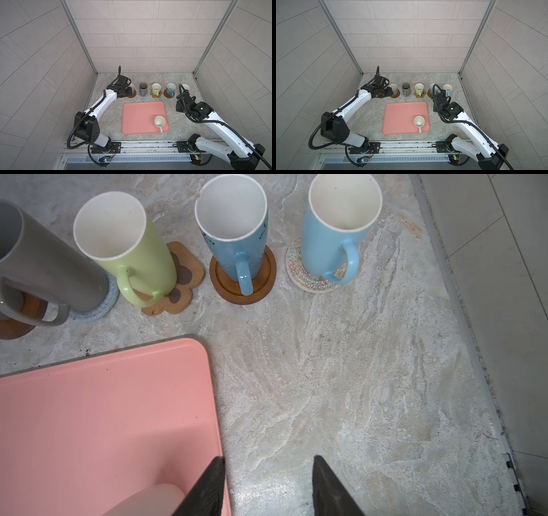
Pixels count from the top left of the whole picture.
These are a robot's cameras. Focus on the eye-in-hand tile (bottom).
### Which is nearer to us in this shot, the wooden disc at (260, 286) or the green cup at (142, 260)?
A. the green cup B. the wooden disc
A.

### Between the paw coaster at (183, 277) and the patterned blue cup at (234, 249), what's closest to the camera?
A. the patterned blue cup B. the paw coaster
A.

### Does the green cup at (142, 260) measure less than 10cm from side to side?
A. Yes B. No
A.

